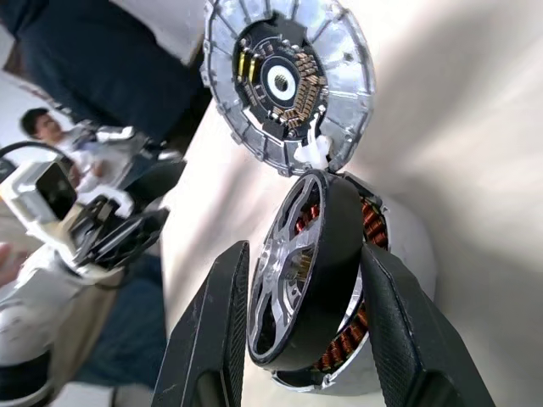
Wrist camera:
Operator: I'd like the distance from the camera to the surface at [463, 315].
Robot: about 11 cm
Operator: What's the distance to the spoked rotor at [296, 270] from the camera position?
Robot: about 11 cm
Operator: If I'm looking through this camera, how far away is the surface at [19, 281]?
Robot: about 29 cm
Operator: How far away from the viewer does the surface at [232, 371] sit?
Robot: about 6 cm
